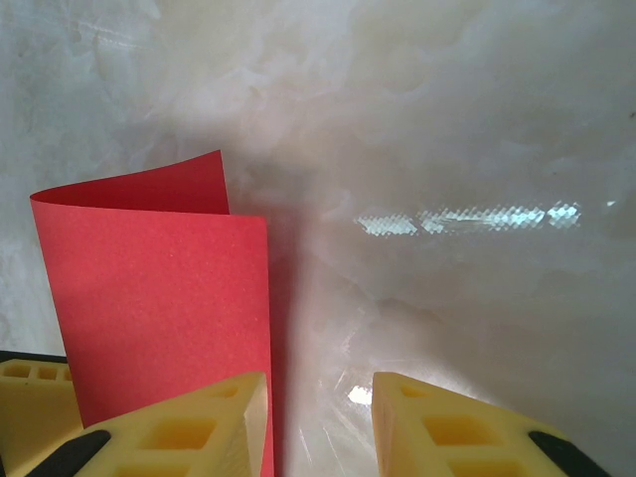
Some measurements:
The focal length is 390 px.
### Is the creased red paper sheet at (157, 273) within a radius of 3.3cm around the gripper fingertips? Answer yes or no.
No

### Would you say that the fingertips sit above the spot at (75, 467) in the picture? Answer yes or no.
Yes

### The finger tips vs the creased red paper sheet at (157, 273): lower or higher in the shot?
Lower

